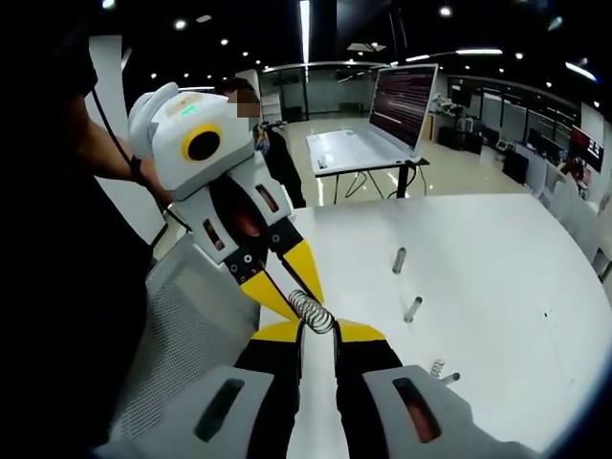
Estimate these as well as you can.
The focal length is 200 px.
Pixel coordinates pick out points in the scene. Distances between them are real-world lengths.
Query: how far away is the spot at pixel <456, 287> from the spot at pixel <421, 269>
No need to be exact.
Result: 0.08 meters.
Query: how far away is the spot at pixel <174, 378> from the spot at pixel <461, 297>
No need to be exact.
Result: 0.46 meters.
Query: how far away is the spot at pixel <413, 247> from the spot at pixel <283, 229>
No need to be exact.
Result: 0.35 meters.
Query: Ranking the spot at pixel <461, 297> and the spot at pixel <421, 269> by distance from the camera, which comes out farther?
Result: The spot at pixel <421, 269>.
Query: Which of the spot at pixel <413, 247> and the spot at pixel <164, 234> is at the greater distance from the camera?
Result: The spot at pixel <164, 234>.
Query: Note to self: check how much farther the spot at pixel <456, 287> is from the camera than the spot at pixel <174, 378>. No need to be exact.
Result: 0.15 meters.
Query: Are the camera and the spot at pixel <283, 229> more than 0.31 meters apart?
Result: No.
